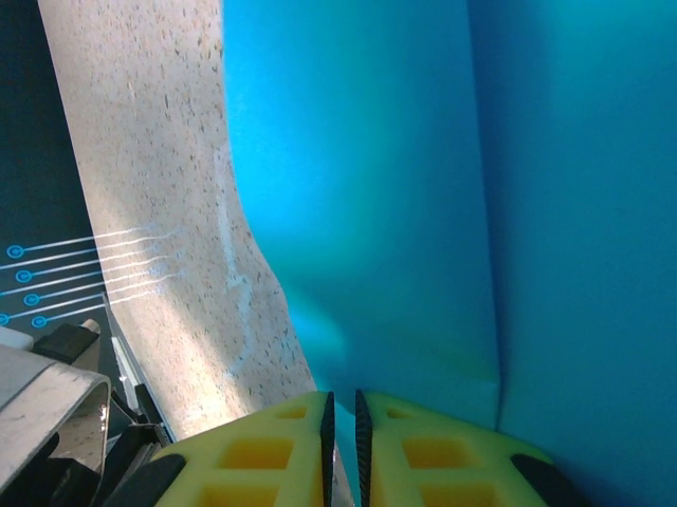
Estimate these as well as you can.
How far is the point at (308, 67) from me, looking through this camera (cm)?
7.7 cm.

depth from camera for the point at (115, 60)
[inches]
8.8 in.

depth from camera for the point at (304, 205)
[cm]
8.8 cm.

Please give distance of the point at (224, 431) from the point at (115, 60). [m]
0.228 m.

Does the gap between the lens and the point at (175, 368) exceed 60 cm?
Nope.

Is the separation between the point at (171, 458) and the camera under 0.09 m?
Yep.

